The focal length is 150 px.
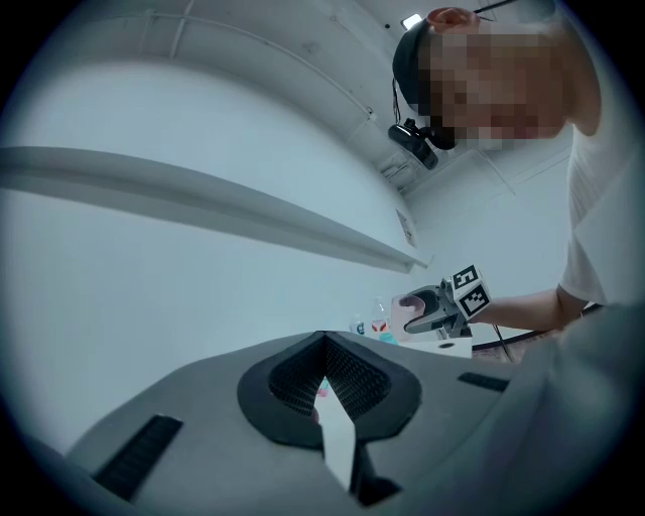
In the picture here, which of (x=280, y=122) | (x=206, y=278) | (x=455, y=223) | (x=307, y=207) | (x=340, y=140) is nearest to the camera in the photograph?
(x=206, y=278)

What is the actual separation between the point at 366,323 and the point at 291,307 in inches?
23.19

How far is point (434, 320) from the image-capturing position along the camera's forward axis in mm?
247

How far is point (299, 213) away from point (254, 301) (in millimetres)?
509

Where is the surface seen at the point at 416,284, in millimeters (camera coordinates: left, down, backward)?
(-1257, 366, -1867)

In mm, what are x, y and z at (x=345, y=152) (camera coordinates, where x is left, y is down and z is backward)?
(-250, -1244, -1583)

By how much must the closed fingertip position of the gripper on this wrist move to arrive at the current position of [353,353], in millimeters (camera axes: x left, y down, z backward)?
(-9, 1, 32)

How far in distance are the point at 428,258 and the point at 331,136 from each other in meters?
2.364

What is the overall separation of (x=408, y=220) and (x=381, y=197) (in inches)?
36.59

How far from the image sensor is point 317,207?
34.21 inches

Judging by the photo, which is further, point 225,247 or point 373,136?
point 373,136

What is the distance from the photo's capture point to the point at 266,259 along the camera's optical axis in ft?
2.370

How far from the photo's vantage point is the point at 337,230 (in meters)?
1.012

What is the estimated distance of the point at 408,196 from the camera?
273.1 centimetres

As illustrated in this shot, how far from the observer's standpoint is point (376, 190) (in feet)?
5.688

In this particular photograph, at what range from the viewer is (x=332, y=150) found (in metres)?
1.360

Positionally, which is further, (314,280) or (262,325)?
(314,280)

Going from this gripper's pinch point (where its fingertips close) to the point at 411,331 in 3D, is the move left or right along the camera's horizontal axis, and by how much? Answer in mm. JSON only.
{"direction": "right", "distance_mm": 172}

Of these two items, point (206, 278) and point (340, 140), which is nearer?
point (206, 278)

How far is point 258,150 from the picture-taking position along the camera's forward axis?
0.722 m

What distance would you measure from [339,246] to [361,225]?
24.2cm

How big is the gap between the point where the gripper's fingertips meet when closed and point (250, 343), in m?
0.603

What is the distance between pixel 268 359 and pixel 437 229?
9.886ft

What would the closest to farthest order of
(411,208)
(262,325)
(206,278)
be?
(206,278) → (262,325) → (411,208)

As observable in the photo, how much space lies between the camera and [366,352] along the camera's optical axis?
0.254 feet

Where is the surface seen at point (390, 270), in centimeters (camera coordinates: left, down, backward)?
(-70.7, 13.7, -154.1)

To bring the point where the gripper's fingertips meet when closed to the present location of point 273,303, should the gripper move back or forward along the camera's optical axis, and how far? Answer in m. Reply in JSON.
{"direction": "forward", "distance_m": 0.557}
